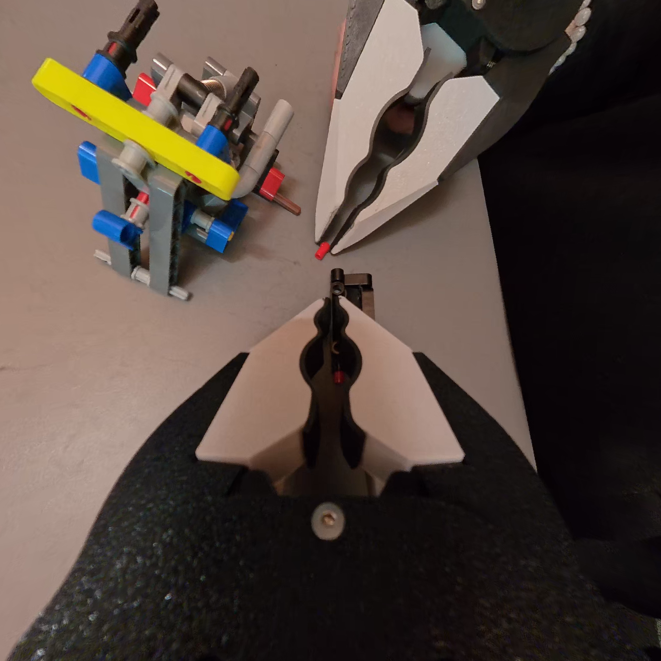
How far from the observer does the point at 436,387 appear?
8.3 centimetres

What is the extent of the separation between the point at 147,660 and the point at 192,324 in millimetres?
111

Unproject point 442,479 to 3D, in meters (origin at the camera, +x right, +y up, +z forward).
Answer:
(0.024, -0.033, 0.060)

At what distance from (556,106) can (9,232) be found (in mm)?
332

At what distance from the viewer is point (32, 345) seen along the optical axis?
0.106 metres

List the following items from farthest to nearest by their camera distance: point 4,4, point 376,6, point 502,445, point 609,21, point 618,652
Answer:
1. point 609,21
2. point 4,4
3. point 376,6
4. point 502,445
5. point 618,652

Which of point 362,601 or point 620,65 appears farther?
point 620,65

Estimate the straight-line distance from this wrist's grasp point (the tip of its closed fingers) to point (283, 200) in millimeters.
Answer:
64

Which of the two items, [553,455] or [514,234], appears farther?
[514,234]

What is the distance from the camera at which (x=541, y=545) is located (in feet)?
0.165

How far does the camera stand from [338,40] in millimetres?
159

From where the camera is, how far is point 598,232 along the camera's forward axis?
163 mm

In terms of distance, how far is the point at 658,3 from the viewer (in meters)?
0.160

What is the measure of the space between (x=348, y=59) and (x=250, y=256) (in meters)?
0.096

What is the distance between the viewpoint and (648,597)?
0.169 metres

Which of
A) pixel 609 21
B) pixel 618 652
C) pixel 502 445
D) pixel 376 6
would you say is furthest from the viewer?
pixel 609 21

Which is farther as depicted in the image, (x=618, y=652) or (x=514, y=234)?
(x=514, y=234)

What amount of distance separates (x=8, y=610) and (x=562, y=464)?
259 mm

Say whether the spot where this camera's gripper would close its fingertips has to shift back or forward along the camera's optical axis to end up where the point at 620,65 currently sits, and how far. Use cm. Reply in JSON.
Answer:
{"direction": "forward", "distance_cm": 2.3}

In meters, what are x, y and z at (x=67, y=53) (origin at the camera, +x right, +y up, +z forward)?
(-0.130, 0.137, 0.137)

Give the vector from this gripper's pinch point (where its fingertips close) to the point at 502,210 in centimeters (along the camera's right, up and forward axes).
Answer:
(13.4, 7.9, 6.4)

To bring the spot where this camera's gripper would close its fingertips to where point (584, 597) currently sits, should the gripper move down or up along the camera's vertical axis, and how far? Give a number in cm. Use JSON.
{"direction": "down", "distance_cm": 5.7}

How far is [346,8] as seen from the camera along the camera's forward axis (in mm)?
223

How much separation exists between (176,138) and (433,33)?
0.132m

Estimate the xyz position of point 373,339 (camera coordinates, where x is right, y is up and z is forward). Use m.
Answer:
(0.016, -0.003, 0.103)

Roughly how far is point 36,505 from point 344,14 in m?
0.355

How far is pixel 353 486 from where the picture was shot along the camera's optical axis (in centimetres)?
13.7
